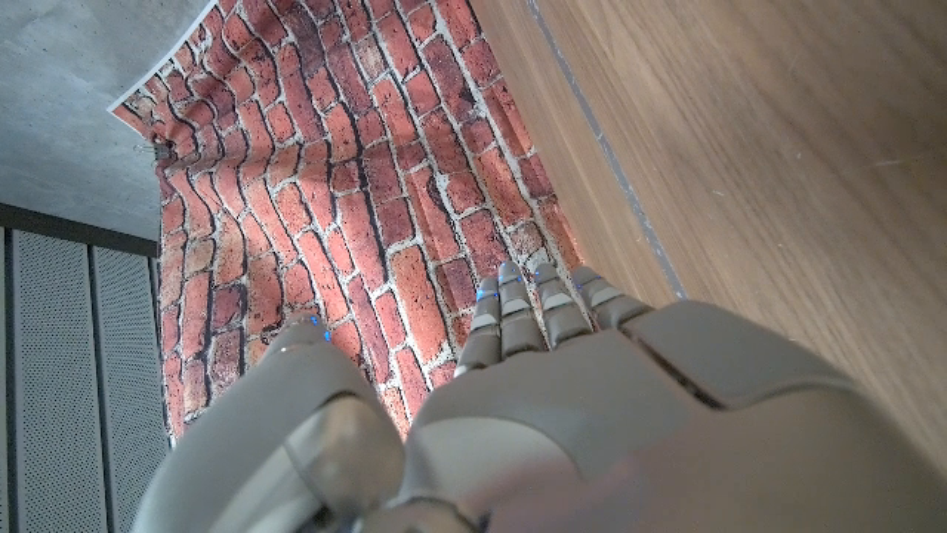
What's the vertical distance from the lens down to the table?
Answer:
12.8 cm.
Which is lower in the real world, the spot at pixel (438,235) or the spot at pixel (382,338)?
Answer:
The spot at pixel (438,235).
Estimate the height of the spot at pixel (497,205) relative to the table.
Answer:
10.2 cm.
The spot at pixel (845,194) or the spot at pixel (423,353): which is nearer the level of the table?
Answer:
The spot at pixel (845,194).
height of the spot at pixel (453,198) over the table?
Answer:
17.0 cm.
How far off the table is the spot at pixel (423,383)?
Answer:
31.2 cm.
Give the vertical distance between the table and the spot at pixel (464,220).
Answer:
16.5 cm.
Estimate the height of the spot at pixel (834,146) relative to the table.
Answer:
0.0 cm.
